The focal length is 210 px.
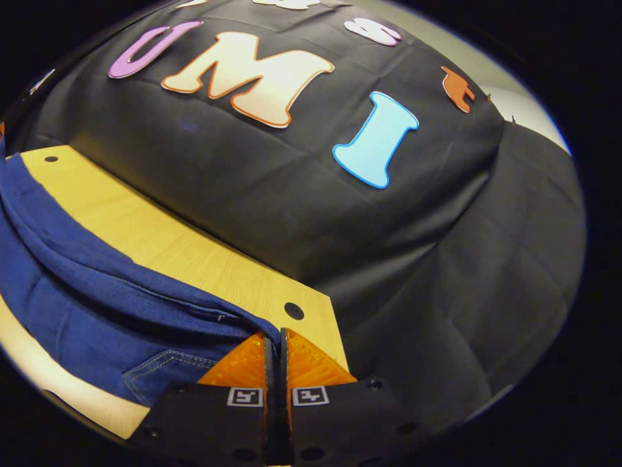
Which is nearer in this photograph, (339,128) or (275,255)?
(339,128)

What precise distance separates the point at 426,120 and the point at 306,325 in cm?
72.6

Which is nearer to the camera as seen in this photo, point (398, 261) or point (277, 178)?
point (277, 178)

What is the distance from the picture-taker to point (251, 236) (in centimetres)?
49.9

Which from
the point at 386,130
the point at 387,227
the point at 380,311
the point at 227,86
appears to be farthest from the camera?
the point at 380,311

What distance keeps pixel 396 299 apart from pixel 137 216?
833 mm

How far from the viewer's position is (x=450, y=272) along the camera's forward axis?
22.67 inches

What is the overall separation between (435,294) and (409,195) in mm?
378

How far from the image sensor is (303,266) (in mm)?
572

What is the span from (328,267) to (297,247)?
12.4 cm

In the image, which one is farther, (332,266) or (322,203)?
(332,266)

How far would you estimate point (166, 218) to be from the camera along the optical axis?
42.7cm

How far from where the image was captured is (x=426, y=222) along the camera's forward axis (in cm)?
59.0

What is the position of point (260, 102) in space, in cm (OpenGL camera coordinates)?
(-9.7, 33.5, -36.6)

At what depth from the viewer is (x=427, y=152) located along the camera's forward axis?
49.9 cm

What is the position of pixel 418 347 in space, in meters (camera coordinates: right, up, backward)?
(0.377, -0.416, -0.519)

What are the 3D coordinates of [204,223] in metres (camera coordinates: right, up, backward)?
(-0.262, 0.030, -0.463)

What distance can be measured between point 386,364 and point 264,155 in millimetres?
811

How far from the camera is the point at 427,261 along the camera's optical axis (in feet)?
2.11

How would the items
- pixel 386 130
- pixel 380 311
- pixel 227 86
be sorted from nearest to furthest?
pixel 227 86
pixel 386 130
pixel 380 311

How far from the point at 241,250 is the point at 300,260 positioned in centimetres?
16.2

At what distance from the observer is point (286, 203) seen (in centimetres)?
47.3

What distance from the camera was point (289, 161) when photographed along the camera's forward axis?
43.4 centimetres
